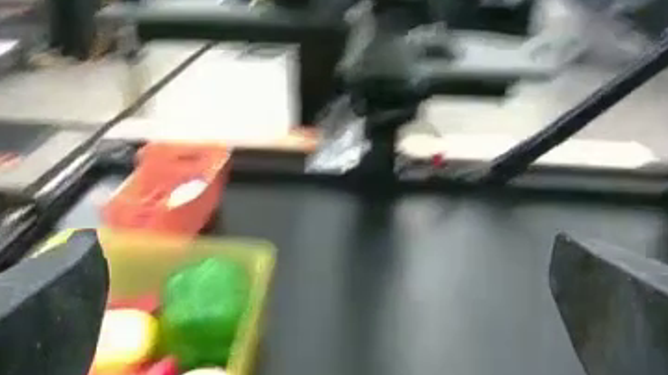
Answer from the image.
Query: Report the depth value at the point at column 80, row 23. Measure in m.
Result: 3.970 m
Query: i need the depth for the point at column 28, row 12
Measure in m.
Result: 4.343 m
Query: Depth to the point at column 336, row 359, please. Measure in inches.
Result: 18.7 in
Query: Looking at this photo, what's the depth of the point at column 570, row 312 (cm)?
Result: 10.6 cm
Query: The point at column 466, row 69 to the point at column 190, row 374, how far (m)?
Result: 0.752 m
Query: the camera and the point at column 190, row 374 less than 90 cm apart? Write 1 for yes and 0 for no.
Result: 1
